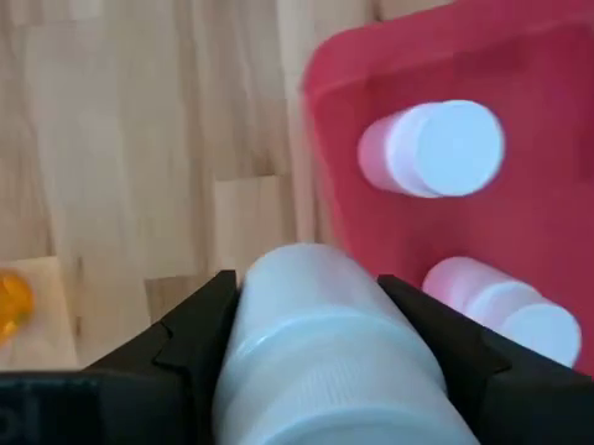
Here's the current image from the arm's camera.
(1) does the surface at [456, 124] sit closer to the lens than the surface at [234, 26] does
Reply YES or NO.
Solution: YES
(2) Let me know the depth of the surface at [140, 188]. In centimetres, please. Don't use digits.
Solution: Twenty-one centimetres
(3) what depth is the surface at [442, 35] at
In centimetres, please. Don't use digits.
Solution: Twenty-two centimetres
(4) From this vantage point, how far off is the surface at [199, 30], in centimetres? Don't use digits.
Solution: Twenty centimetres
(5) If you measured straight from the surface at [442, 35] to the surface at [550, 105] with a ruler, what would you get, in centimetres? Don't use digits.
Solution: Seven centimetres
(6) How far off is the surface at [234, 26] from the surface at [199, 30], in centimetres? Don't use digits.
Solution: Two centimetres
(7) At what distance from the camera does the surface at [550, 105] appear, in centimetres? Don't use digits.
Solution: Twenty-three centimetres
